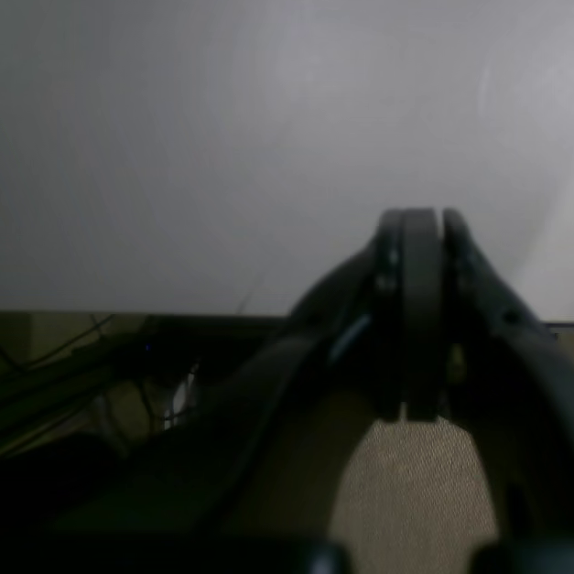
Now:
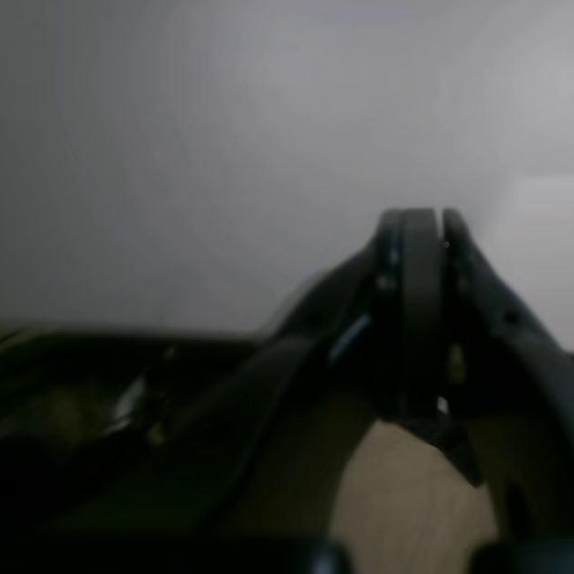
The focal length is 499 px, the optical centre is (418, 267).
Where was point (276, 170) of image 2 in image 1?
[341, 169]
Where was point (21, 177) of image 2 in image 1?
[120, 186]
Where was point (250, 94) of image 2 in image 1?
[316, 102]
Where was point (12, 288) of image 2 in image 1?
[117, 285]
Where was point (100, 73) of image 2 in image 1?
[183, 91]
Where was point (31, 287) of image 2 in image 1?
[133, 282]
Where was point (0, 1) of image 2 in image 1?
[95, 32]
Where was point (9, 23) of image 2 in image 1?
[104, 51]
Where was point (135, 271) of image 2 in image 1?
[222, 265]
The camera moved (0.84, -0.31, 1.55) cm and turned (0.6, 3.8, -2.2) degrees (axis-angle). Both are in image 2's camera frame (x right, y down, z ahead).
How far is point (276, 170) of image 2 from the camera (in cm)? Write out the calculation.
Match in image 1: (341, 169)
Lens distortion: small
With the camera's turn undone = (341, 169) rotated by (-0.6, -3.8, 2.2) degrees = (311, 170)
Disparity in x = 311 - 276 = 35 px
Pixels from centre = 311 - 418 = -107 px
Depth = (focal length * move right - pixels from centre * move ahead) / disparity = (499 * 0.84 - (-107) * 1.55) / 35 = (419.16 - (-165.85)) / 35 = 585.01 / 35 = 16.7 cm
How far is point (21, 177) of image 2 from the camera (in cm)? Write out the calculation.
Match in image 1: (120, 186)
Lens distortion: small
With the camera's turn undone = (120, 186) rotated by (-0.6, -3.8, 2.2) degrees = (77, 175)
Disparity in x = 77 - 21 = 56 px
Pixels from centre = 77 - 418 = -341 px
Depth = (focal length * move right - pixels from centre * move ahead) / disparity = (499 * 0.84 - (-341) * 1.55) / 56 = (419.16 - (-528.55)) / 56 = 947.71 / 56 = 16.9 cm
